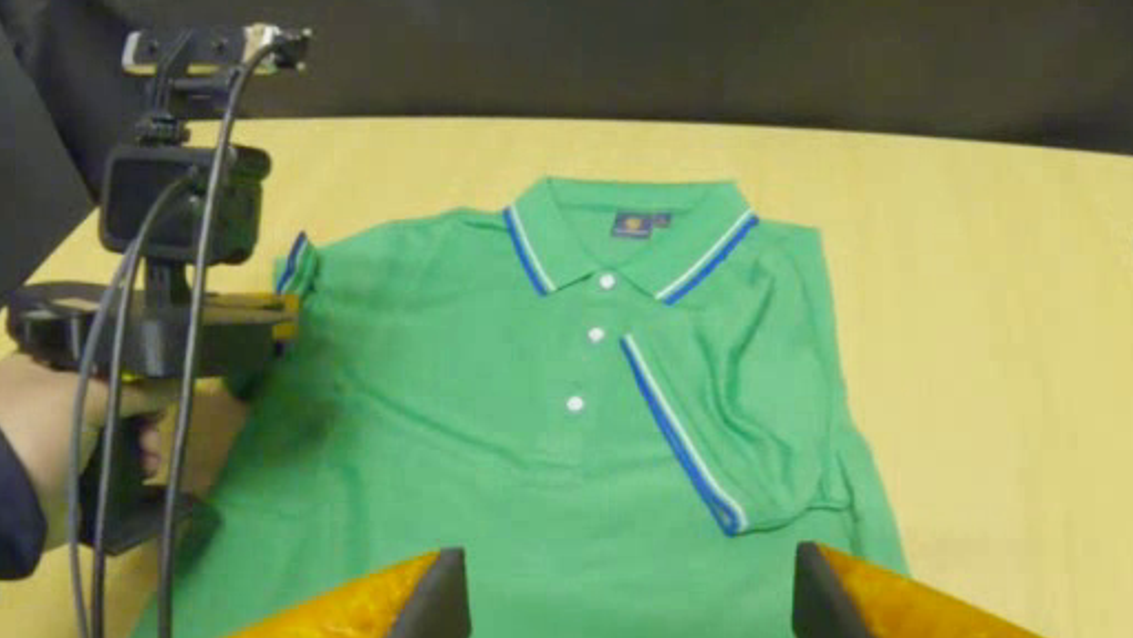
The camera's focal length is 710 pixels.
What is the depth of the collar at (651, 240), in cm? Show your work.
Physical size ≈ 15.9 cm
Edge pixels: (511, 237), (737, 243)
Size in pixels = √((737 − 511)² + (243 − 237)²) = 226 px
Depth = focal length × physical size / size in pixels = 710 × 15.9 / 226 = 50.0 cm
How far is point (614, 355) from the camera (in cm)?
41.6
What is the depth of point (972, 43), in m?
0.51
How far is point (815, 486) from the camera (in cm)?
32.6
